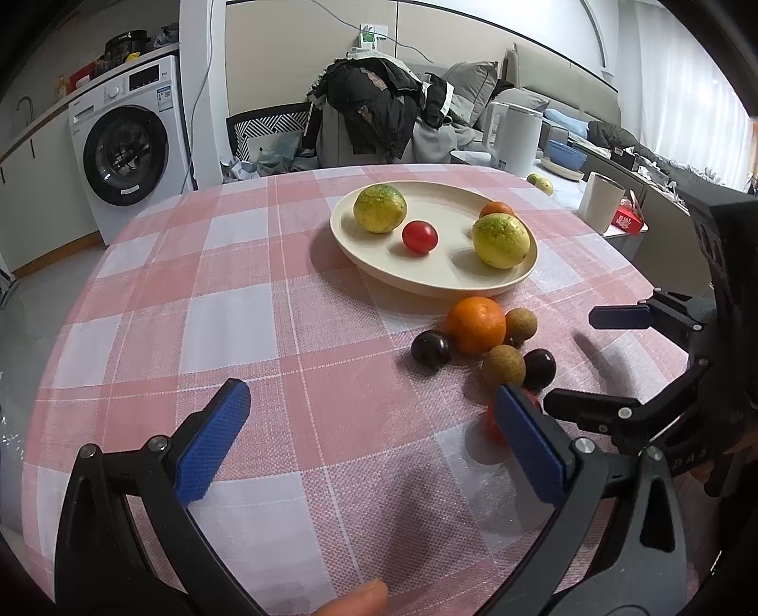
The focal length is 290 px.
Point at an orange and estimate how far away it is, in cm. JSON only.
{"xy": [474, 323], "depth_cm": 17.9}
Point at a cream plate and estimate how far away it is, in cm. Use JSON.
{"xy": [451, 270], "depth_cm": 25.1}
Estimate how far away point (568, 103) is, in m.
1.836
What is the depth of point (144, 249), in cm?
28.8
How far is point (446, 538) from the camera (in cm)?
10.6
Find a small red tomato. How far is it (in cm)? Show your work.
Position in the image: (419, 236)
Edge pixels: (407, 224), (432, 249)
Size in the image = sqrt((432 - 407)**2 + (249 - 224)**2) = 35 px
Real size ~ 3.2 cm
Depth = focal length * real size / size in the image = 290 * 3.2 / 35 = 26.5 cm
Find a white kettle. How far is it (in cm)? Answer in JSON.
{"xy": [519, 125], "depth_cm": 66.9}
